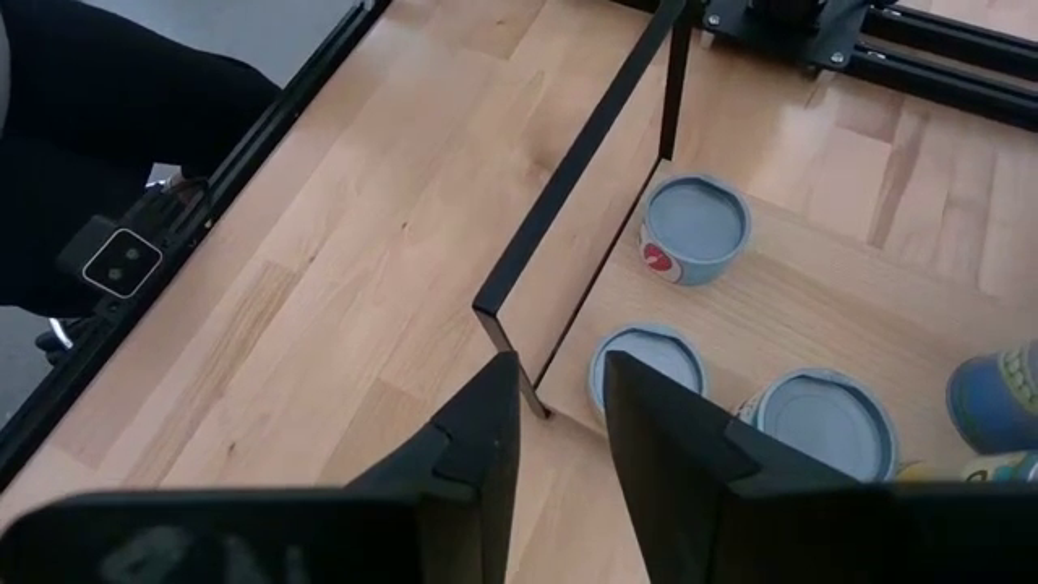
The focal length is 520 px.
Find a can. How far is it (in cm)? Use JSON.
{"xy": [698, 211], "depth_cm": 32.9}
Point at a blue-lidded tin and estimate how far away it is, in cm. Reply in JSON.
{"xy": [993, 390], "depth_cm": 27.4}
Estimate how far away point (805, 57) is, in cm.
42.4
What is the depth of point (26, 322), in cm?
118.2
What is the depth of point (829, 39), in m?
0.429
